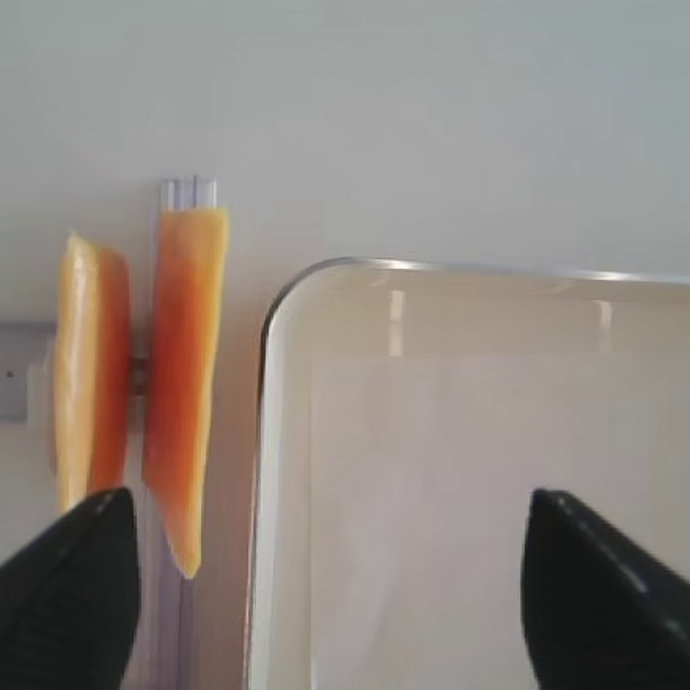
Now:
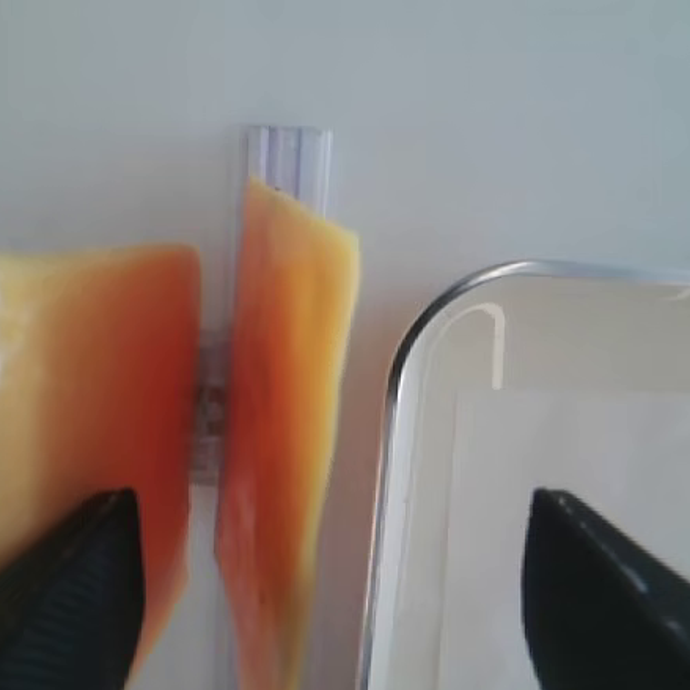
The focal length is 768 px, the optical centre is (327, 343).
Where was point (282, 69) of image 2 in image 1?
[181, 142]
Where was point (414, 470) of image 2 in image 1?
[283, 414]
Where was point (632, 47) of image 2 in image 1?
[402, 129]
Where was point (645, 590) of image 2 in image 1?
on the gripper
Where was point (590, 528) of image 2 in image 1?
on the gripper
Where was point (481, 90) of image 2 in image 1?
[311, 155]
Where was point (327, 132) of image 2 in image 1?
[213, 182]
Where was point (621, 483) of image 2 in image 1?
[424, 416]
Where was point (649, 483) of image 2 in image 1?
[443, 415]
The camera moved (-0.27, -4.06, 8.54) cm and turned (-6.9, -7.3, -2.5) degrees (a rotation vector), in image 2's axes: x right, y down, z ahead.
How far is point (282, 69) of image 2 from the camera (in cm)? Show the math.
Match in image 1: (181, 142)
Lens distortion: small
With the camera's turn undone = (181, 142) rotated by (6.9, 7.3, 2.5) degrees = (288, 39)
Shift in y = 39 - 69 = -30 px
Pixels from centre = 39 - 343 = -304 px
Depth = (focal length · move down - pixels from centre · move ahead) / shift = (768 · (-4.06) - (-304) · 8.54) / (-30) = (-3118.08 - (-2596.16)) / (-30) = -521.92 / (-30) = 17.4 cm
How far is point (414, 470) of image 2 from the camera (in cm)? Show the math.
Match in image 1: (283, 414)
Lens distortion: small
With the camera's turn undone = (283, 414) rotated by (6.9, 7.3, 2.5) degrees = (380, 321)
Shift in y = 321 - 470 = -149 px
Pixels from centre = 321 - 343 = -22 px
Depth = (focal length · move down - pixels from centre · move ahead) / shift = (768 · (-4.06) - (-22) · 8.54) / (-149) = (-3118.08 - (-187.88)) / (-149) = -2930.2 / (-149) = 19.7 cm
